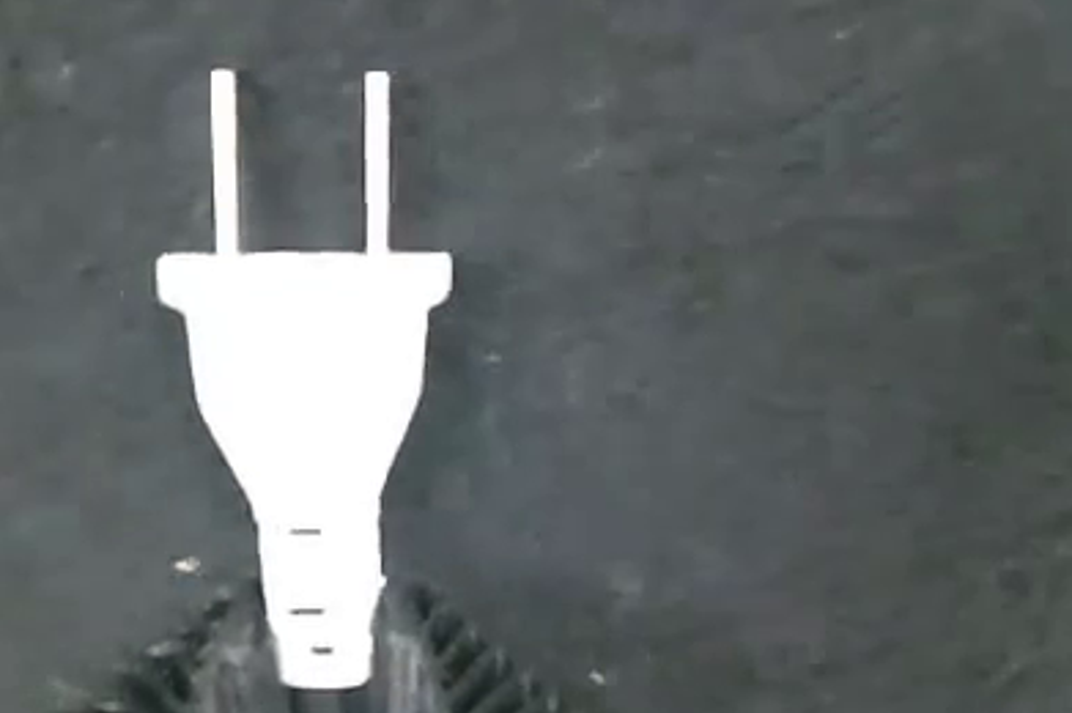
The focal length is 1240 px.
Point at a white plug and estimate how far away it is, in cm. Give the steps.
Pixel: (305, 341)
Edges: (191, 349), (416, 395)
Span in the image = sqrt((416 - 191)**2 + (395 - 349)**2) = 230 px
Physical span ~ 2.0 cm
Depth = focal length * physical span / span in the image = 1240 * 2.0 / 230 = 10.8 cm
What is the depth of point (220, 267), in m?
0.103
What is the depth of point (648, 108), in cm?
10.9
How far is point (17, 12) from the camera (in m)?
0.103
